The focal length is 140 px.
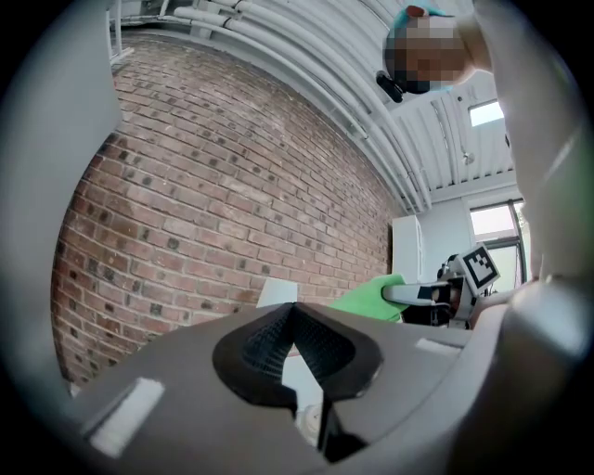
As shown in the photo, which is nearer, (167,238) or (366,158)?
(167,238)

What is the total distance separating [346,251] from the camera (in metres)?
0.93

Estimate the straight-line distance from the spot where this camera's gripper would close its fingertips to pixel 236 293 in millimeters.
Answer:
484

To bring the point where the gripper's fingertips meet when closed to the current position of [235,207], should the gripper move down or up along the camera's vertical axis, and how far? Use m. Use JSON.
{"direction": "up", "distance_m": 0.166}

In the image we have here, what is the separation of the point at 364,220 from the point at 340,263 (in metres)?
0.52

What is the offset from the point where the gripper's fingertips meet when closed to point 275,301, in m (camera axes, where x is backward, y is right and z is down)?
(-0.317, -0.073, 0.160)

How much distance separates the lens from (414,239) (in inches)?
46.88

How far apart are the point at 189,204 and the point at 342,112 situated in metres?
1.42

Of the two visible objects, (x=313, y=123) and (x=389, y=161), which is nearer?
(x=313, y=123)

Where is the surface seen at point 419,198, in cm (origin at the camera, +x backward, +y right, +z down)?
(-186.3, 208.1, -62.6)

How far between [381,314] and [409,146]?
2.41 meters

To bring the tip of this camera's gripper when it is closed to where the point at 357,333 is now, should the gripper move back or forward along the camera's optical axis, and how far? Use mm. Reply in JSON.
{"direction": "back", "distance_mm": 54}

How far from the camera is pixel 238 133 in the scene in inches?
22.48

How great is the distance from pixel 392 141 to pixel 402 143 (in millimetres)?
321

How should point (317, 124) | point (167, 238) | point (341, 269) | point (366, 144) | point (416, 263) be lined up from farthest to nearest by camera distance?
1. point (366, 144)
2. point (416, 263)
3. point (317, 124)
4. point (341, 269)
5. point (167, 238)

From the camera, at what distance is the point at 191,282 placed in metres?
0.41

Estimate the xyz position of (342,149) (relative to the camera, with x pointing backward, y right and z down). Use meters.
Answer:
(-1.122, 0.425, -0.777)

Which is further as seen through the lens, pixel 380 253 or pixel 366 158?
pixel 366 158

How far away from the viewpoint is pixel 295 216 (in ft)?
2.33

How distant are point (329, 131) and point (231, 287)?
4.549 ft

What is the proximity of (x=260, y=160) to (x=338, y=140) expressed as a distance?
35.69 inches

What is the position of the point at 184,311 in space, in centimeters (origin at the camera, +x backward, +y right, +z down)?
(-37.8, -38.7, 26.7)

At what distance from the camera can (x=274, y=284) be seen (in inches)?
17.73

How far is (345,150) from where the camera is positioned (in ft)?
3.83

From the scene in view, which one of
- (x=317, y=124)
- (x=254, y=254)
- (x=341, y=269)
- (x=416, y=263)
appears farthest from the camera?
(x=416, y=263)

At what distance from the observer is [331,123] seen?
112.4cm

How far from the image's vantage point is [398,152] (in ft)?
4.85
